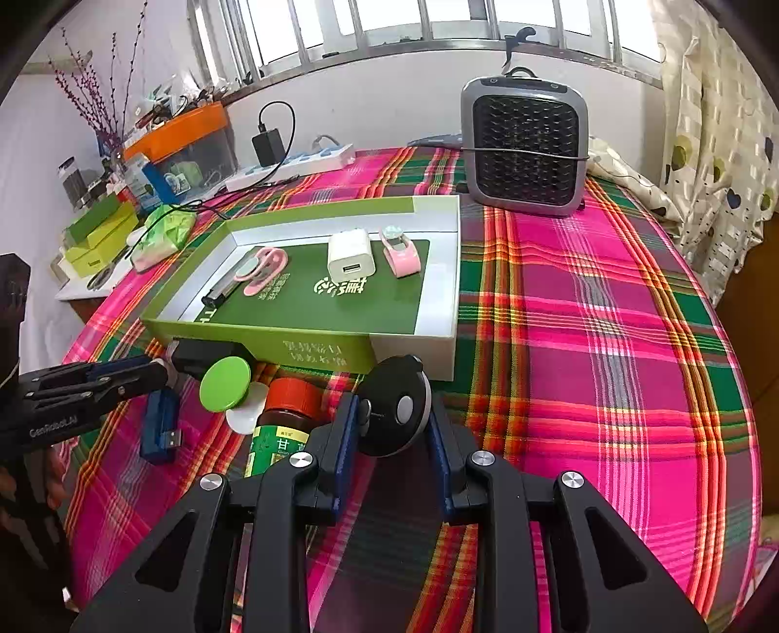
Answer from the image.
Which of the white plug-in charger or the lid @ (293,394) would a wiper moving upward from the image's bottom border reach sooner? the lid
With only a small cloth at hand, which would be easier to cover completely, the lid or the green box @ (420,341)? the lid
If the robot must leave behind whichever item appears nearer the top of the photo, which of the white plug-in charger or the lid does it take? the lid
